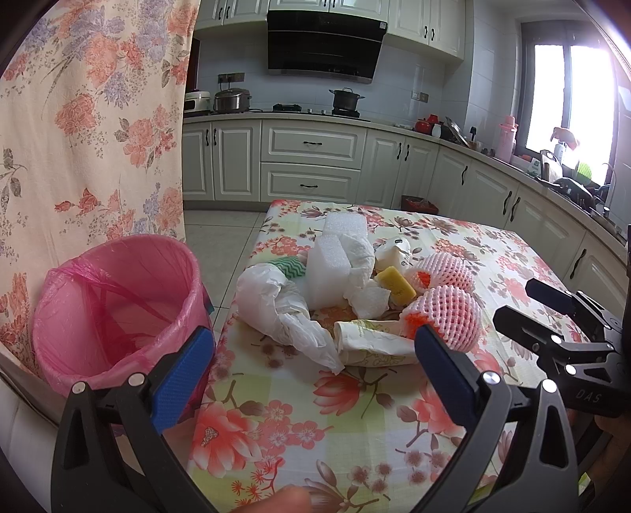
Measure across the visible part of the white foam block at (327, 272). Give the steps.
Physical size ≈ 8.8 cm
Endpoints: (326, 307), (329, 234)
Size in the image = √((329 − 326)² + (307 − 234)²) = 73 px
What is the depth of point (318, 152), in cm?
160.2
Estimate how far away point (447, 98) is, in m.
1.610
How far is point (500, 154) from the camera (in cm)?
130.7
